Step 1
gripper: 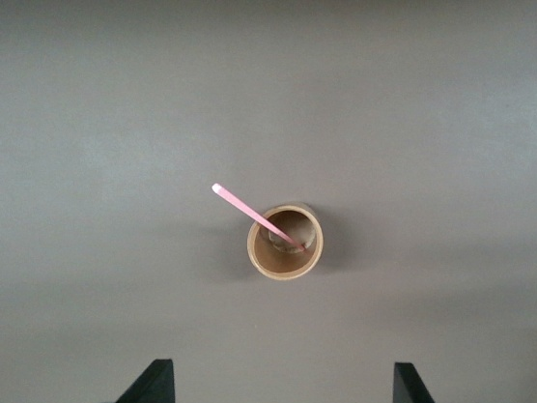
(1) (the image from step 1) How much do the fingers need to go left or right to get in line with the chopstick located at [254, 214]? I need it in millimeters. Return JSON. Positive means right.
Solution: {"right_mm": -44}
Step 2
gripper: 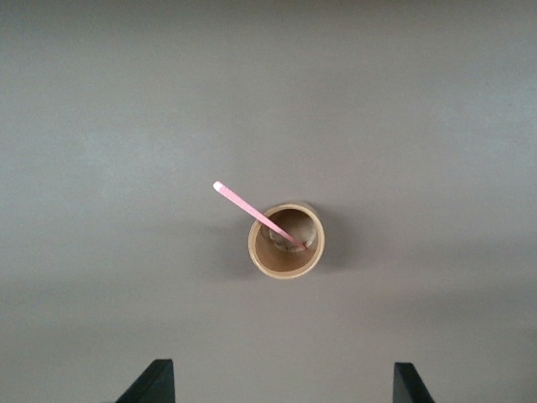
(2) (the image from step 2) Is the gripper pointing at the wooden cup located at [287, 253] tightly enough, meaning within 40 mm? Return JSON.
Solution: {"value": true}
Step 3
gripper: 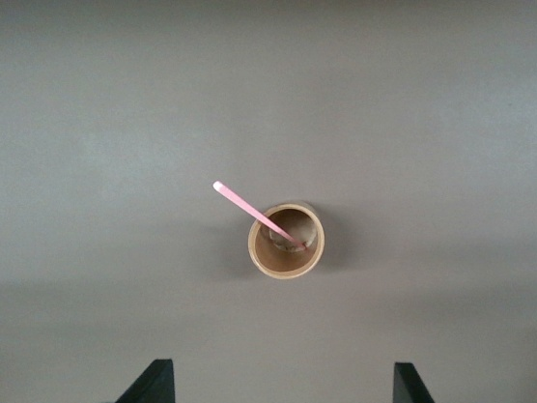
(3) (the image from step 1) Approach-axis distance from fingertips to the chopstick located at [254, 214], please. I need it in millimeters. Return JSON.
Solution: {"value_mm": 219}
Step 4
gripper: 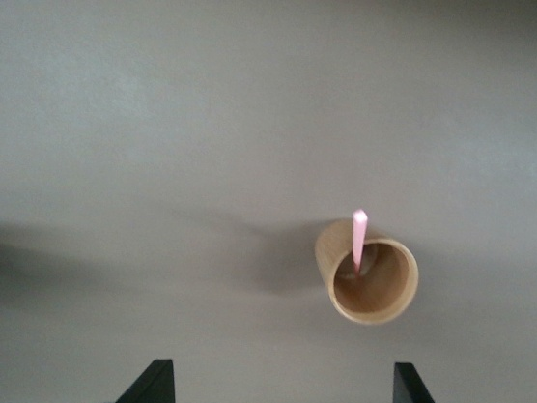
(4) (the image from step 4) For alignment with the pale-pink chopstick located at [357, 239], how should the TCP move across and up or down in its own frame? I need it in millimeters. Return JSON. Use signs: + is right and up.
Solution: {"right_mm": 48, "up_mm": 40}
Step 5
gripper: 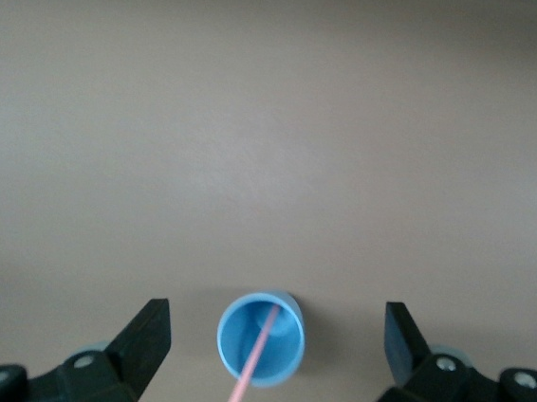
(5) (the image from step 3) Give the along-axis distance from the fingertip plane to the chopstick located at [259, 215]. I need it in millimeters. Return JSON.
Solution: {"value_mm": 227}
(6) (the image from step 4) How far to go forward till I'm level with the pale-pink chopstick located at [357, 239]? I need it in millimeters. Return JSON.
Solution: {"value_mm": 131}
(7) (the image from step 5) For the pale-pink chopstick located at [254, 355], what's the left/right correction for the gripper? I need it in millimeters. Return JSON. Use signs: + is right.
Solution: {"right_mm": -33}
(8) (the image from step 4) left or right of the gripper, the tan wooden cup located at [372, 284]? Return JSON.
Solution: {"value": "right"}
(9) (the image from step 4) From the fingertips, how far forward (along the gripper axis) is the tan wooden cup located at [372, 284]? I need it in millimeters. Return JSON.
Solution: {"value_mm": 248}
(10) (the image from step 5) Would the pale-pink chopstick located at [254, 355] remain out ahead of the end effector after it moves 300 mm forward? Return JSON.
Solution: {"value": false}
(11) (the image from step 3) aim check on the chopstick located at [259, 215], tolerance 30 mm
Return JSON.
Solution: {"value": false}
